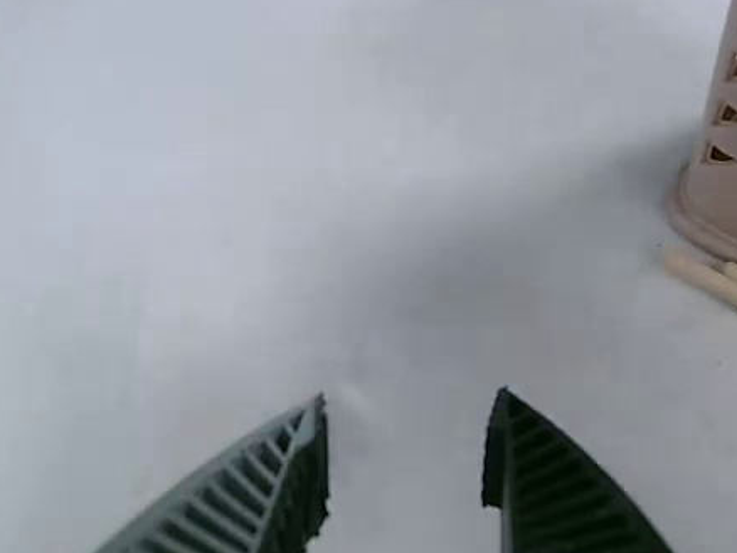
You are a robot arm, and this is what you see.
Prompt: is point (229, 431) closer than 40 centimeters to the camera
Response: Yes

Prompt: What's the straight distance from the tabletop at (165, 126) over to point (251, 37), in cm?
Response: Looks like 4.9 centimeters.

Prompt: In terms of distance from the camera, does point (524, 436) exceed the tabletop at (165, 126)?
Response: No

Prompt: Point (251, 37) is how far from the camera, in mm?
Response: 295 millimeters.

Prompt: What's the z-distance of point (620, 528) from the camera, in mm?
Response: Looks like 91 millimeters.

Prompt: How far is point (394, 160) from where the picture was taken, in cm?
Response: 25.2 centimeters or so.

